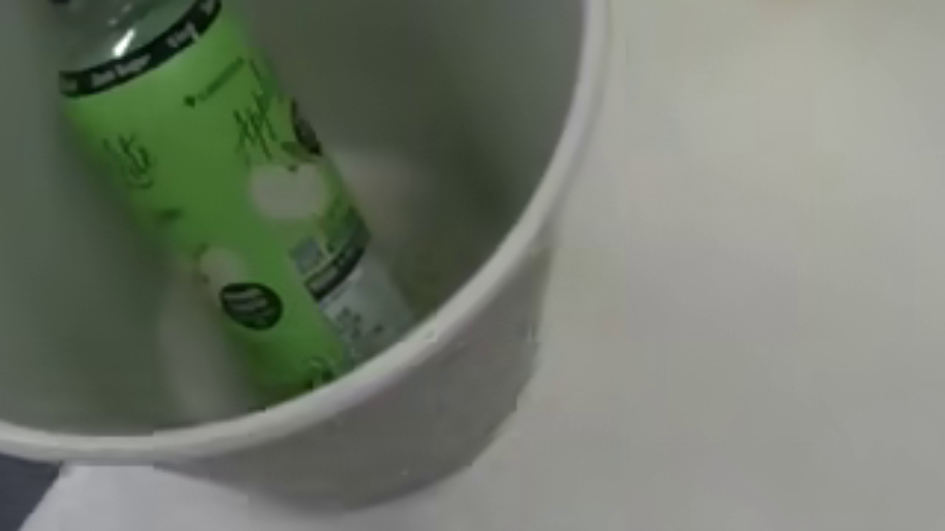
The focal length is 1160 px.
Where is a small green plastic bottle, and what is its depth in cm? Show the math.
Pixel: (178, 101)
Opposite edges: (115, 187), (276, 82)
Size in the image = √((276 - 115)² + (187 - 82)²) = 192 px
True size ≈ 5.8 cm
Distance from the camera = focal length · true size / size in the image = 1160 · 5.8 / 192 = 35.0 cm
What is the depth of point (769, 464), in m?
0.470
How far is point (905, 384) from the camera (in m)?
0.480
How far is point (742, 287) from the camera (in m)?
0.492
